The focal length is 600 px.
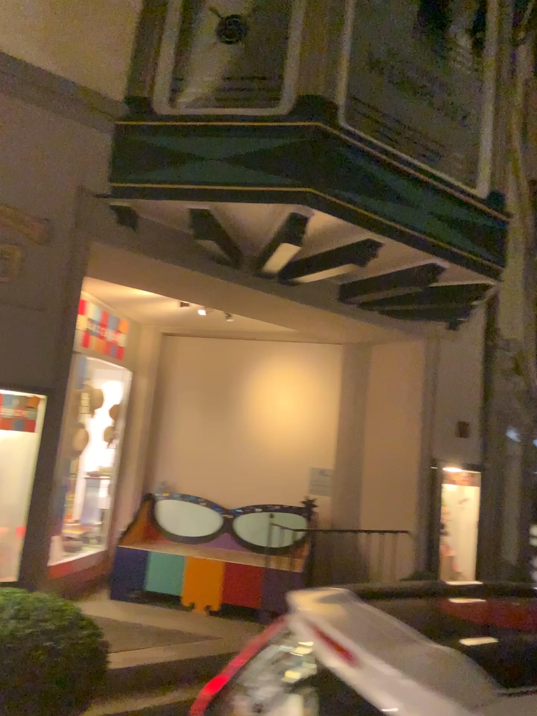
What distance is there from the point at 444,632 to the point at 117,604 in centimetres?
400

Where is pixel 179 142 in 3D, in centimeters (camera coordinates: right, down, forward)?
(-50, -116, 334)

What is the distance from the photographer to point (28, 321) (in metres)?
3.06

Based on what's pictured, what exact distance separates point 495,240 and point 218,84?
210cm

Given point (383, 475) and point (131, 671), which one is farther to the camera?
point (383, 475)

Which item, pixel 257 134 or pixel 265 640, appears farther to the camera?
pixel 257 134

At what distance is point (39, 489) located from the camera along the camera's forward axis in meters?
3.02

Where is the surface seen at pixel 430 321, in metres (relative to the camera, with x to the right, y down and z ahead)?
(1.30, -0.23, 4.73)

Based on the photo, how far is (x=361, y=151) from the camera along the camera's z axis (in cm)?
342

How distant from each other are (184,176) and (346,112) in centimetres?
101

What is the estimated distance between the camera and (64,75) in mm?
3262

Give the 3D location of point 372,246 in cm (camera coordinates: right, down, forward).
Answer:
(64, -63, 362)

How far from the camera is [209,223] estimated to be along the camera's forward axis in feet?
11.9

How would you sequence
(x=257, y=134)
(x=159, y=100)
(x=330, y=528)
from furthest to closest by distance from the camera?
(x=330, y=528)
(x=159, y=100)
(x=257, y=134)

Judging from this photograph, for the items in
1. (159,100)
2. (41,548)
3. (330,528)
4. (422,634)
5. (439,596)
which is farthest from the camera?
(330,528)

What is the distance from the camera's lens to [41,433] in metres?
3.06

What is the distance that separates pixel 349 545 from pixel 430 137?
3.12 m

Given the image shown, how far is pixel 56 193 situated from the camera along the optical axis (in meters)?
3.22

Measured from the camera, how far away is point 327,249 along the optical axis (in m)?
3.62

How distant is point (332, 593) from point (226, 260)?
2618mm

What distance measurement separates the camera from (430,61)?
13.1ft

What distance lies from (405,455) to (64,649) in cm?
323

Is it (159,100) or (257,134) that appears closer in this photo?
(257,134)
